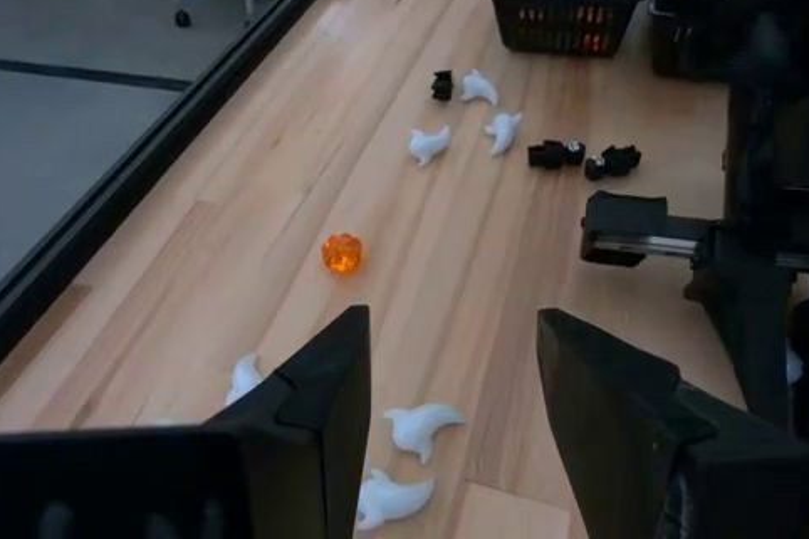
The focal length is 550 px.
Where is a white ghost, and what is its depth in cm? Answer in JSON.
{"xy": [415, 423], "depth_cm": 23.8}
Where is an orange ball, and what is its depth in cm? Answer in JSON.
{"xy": [344, 252], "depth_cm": 29.9}
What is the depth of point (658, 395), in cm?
7.2
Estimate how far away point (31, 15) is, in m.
2.601
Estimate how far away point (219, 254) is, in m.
0.319
